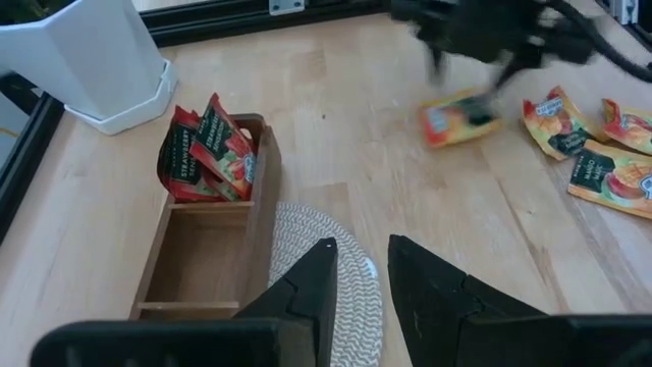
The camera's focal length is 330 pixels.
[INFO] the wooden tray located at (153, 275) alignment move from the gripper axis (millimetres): left 133, then down 81
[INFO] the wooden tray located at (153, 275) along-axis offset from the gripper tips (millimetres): 97
